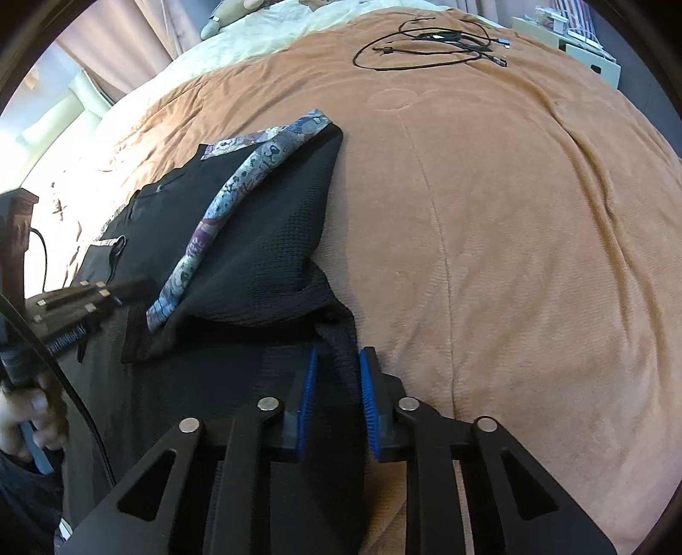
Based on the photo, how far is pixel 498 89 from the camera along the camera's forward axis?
0.177m

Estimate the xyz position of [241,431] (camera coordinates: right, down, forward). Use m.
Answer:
(-0.026, 0.039, 0.062)

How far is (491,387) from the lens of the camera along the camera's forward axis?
9.8 centimetres

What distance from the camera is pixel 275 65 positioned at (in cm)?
37.2

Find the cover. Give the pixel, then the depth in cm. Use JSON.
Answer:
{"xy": [511, 213], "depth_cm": 12.7}

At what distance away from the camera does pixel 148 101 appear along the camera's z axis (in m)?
0.472

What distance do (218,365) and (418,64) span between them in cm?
37.7

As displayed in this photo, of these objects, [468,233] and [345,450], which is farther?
[468,233]

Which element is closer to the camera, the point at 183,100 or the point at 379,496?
the point at 379,496

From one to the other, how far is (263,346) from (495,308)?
0.382 ft

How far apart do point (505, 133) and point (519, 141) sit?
1.4 centimetres

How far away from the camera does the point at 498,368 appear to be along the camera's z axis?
0.329ft

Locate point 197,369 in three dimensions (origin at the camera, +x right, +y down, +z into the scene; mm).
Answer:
(-83, 49, 140)

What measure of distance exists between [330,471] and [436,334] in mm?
78

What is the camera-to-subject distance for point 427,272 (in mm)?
132

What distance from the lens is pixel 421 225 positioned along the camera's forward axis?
14.5 cm

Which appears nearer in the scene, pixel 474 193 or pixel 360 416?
pixel 360 416

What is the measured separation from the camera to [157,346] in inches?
6.26

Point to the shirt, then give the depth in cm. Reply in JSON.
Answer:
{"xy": [273, 238], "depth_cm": 14.4}

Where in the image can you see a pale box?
[588, 56]
